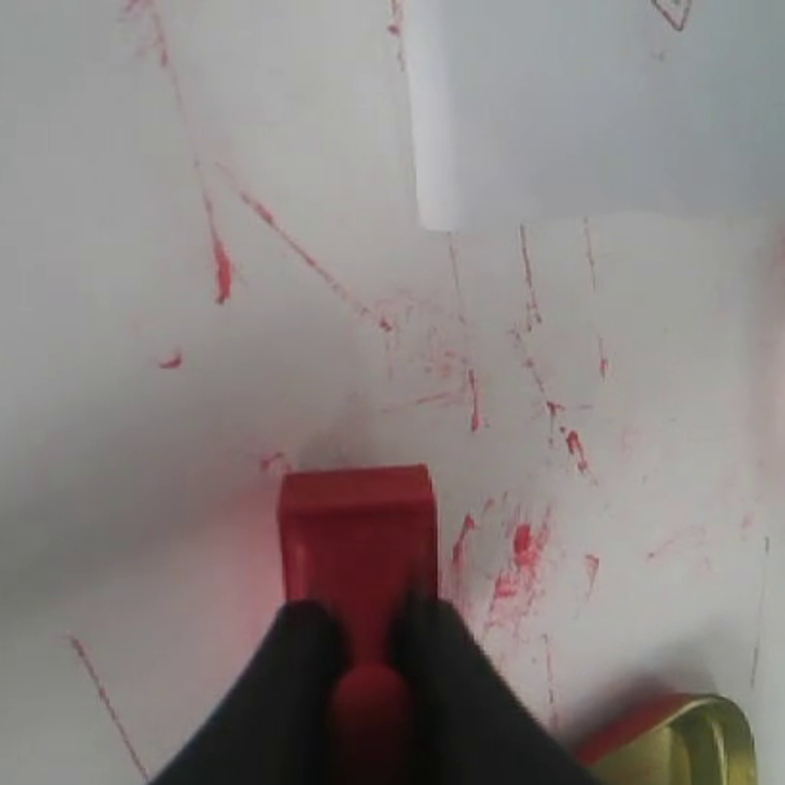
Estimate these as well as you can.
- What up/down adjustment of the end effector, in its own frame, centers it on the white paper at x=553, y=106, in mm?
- up by 65 mm
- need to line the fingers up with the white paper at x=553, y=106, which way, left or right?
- right
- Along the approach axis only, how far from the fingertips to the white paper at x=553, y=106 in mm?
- 73 mm
